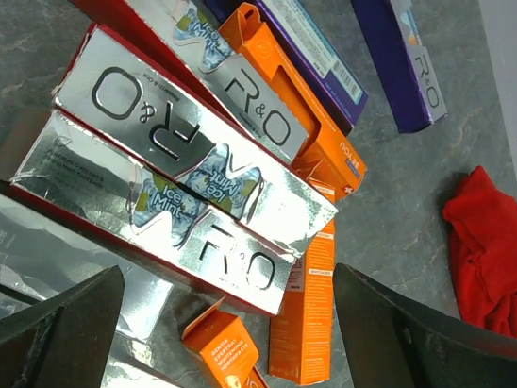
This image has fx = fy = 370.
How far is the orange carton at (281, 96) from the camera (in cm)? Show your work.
Physical size ~ 17.5 cm
Edges: (228, 20), (348, 194)
Apparent size = sqrt((348 - 228)**2 + (194 - 20)**2) = 211 px
Distance from the camera = focal length * physical size / apparent size = 370 * 17.5 / 211 = 30.7 cm
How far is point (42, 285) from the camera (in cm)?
17.6
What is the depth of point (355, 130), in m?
0.40
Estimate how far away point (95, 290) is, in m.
0.12
